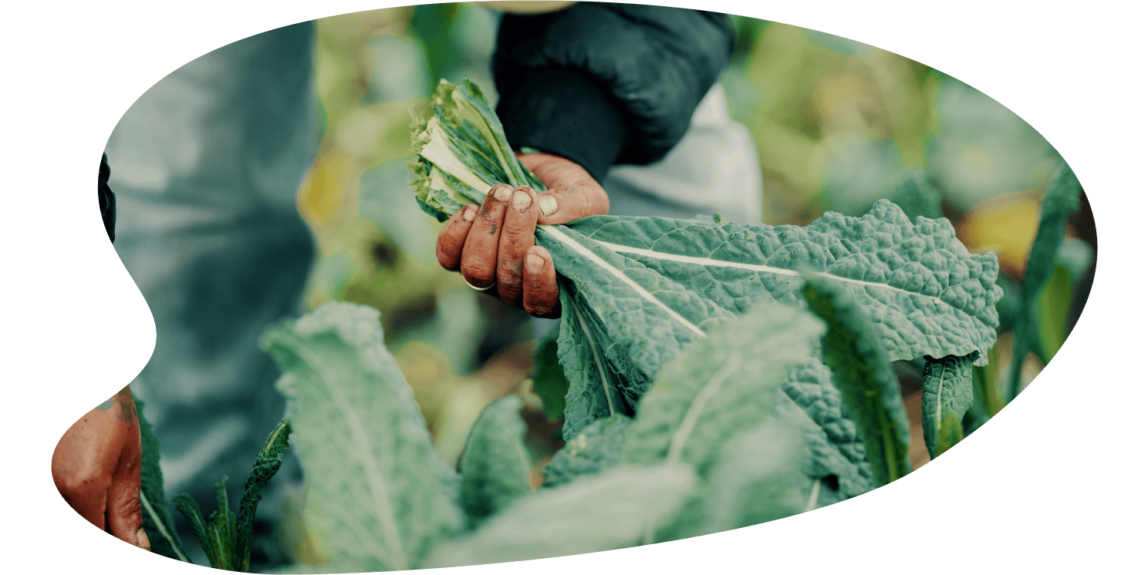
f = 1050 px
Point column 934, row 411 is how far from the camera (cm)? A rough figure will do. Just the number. 65
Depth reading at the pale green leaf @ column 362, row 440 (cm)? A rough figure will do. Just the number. 51
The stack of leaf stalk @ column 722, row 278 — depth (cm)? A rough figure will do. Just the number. 69
